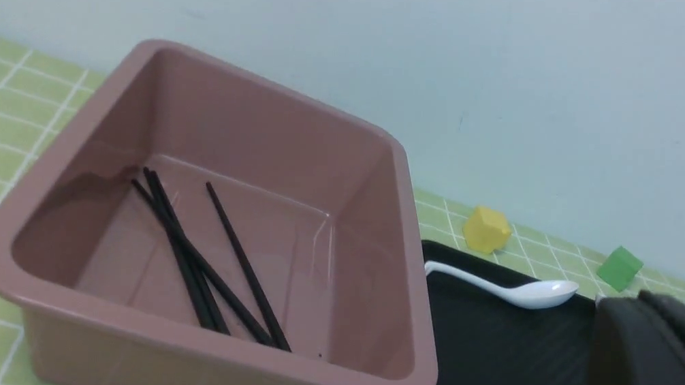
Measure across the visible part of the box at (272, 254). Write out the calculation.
Actual span ≈ 22.9 cm
Edge pixels: (14, 187), (427, 294)
Apparent span = √((427 − 14)² + (294 − 187)²) = 427 px
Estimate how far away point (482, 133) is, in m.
0.663
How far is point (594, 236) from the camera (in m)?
0.766
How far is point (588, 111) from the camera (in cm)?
66.0
